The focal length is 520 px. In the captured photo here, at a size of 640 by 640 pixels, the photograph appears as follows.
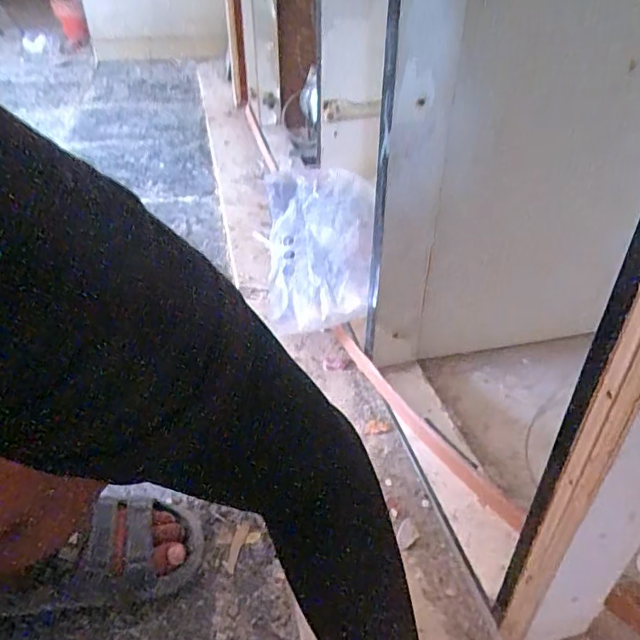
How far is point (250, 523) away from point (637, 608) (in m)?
0.42

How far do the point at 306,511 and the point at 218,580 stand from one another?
0.927ft

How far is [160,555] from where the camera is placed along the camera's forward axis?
1.886 feet

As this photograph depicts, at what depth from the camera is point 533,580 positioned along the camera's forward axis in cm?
42.9

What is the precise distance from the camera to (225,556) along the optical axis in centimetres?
59.9

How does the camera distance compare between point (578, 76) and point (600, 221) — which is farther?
point (600, 221)

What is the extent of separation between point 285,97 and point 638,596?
140.1 cm

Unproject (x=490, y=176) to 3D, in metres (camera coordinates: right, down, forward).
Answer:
(0.198, -0.167, 0.609)

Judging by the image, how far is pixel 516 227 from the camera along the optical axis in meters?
0.68

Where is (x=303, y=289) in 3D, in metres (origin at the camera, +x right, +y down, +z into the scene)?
(-0.026, -0.048, 0.828)

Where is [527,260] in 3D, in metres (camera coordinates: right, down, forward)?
(0.287, -0.083, 0.724)

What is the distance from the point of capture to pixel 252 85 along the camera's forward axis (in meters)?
1.61

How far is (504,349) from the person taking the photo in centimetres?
85.1

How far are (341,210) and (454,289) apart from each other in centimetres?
21.6

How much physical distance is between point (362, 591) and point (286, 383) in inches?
6.59

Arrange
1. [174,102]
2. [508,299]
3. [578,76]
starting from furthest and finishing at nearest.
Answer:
[174,102] > [508,299] > [578,76]

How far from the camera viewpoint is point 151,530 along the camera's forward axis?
23.02 inches

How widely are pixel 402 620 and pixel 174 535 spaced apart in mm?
316

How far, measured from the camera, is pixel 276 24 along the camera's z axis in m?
1.31

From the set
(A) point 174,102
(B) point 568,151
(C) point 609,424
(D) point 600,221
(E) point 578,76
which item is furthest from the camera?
(A) point 174,102

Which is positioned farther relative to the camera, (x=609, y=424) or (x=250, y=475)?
(x=250, y=475)

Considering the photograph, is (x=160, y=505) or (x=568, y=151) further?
(x=160, y=505)

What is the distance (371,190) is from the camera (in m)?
0.84
